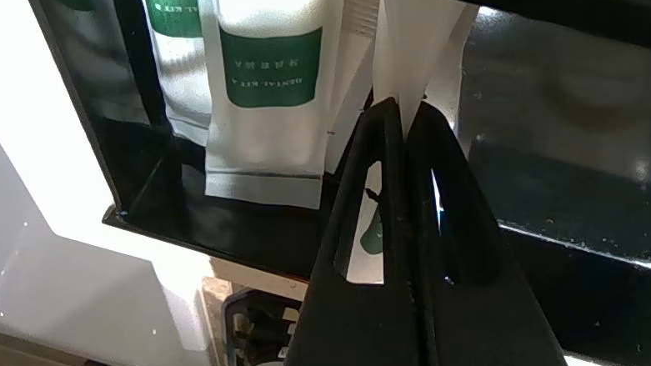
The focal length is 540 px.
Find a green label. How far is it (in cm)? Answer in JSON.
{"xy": [272, 64], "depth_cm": 14.2}
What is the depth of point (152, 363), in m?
1.24
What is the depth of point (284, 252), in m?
0.19
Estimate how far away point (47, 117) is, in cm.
24.4
